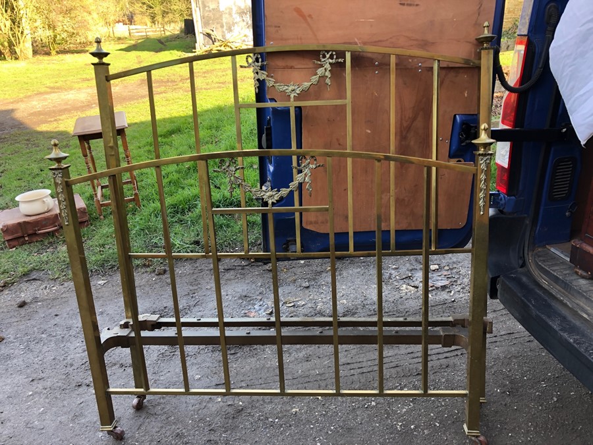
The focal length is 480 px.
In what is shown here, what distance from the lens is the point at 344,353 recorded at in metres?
2.62

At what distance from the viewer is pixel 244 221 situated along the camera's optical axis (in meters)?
2.08

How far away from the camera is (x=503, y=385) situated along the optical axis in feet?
7.50

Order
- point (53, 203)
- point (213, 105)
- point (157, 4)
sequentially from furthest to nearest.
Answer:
1. point (157, 4)
2. point (213, 105)
3. point (53, 203)

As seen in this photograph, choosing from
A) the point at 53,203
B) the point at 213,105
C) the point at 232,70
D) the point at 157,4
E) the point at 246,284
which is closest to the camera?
the point at 232,70

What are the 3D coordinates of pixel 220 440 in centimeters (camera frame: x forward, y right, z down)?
(206, -33, 93)

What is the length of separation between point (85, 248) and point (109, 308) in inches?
43.1

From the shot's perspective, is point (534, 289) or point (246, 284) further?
point (246, 284)

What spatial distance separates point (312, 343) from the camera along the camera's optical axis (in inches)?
83.7

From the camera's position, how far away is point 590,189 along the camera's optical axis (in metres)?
2.20

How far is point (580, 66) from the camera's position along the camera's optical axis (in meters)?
1.70

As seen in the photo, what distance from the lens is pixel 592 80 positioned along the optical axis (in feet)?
5.36

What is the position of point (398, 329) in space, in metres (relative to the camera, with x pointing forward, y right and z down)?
(2.17, 0.46, 0.48)

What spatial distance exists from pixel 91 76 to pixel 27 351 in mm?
11750

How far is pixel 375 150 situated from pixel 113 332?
62.9 inches

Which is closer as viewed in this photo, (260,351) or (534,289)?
(534,289)

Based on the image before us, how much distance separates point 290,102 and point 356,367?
1.38 m

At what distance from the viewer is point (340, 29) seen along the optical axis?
2.46 metres

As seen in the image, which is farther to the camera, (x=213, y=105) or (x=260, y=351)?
(x=213, y=105)

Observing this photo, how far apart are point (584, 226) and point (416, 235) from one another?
0.93 metres

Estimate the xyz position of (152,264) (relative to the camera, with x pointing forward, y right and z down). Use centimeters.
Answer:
(387, -115, 33)

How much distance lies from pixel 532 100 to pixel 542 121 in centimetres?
11

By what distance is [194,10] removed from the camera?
44.2 feet
